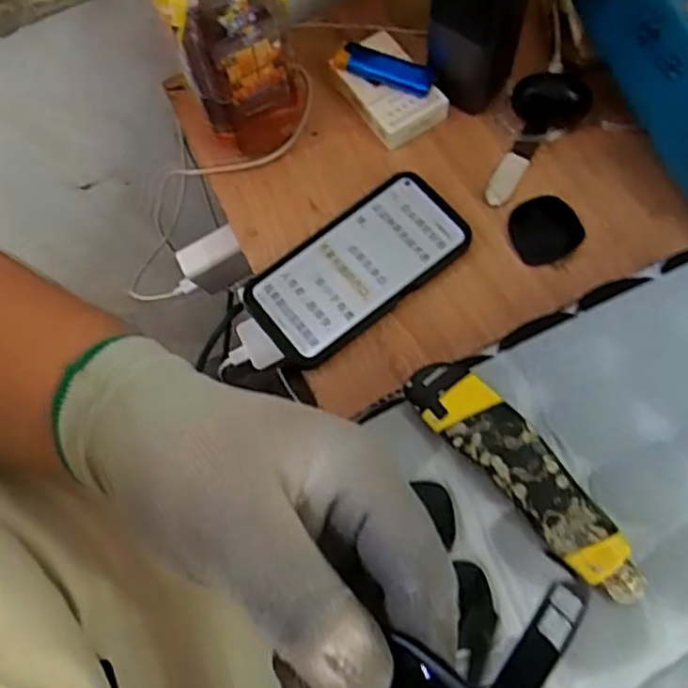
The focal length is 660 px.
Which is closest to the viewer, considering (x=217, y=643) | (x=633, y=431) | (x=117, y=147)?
(x=217, y=643)

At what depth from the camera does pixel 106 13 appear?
1.589 feet

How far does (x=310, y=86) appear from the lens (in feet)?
1.81

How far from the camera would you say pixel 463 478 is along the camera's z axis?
37.2 cm

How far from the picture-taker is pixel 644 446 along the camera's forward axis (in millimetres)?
368

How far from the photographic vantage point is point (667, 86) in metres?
0.45

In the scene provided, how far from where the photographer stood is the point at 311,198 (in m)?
0.51

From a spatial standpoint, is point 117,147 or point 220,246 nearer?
point 220,246

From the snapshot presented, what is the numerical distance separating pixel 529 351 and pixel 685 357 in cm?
9.0

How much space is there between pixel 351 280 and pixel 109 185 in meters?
0.34

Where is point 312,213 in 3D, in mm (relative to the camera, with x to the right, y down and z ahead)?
(-24, -101, 507)

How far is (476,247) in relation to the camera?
492 millimetres

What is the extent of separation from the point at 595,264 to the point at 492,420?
0.19m

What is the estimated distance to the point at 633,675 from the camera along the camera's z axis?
13.23 inches

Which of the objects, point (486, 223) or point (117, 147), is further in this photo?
point (117, 147)

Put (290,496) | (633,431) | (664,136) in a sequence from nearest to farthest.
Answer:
(290,496) < (633,431) < (664,136)

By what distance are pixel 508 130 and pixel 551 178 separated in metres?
0.05

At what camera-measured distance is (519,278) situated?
487 mm

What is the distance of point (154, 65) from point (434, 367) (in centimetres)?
37.9

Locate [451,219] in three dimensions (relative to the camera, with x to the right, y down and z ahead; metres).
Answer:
(0.080, -0.093, 0.490)

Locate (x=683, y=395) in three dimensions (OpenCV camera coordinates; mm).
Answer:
(195, 29, 375)

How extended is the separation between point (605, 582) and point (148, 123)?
0.54m

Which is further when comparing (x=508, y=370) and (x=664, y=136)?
(x=664, y=136)
